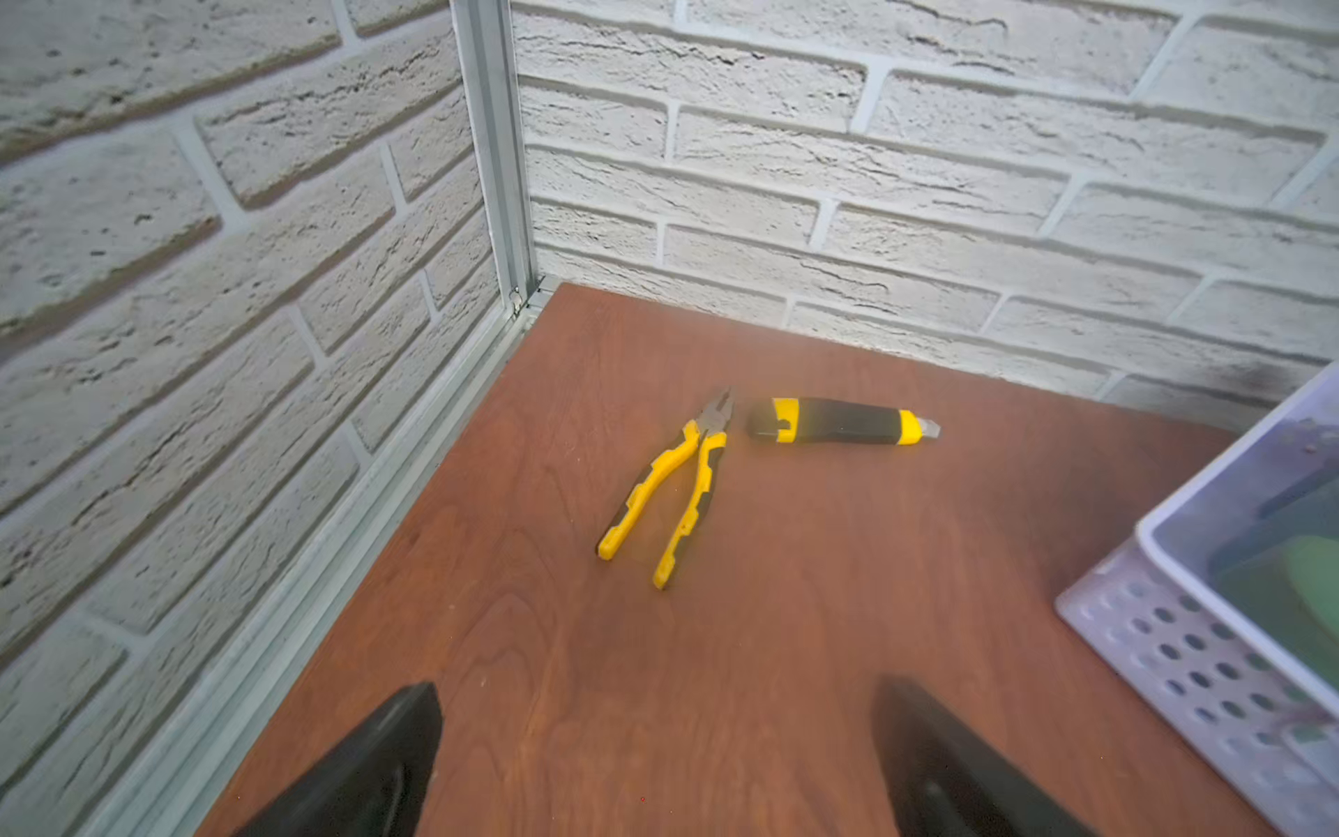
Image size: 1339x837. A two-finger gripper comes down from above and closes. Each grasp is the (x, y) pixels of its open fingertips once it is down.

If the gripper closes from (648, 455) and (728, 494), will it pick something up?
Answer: Yes

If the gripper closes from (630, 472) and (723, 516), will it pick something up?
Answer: Yes

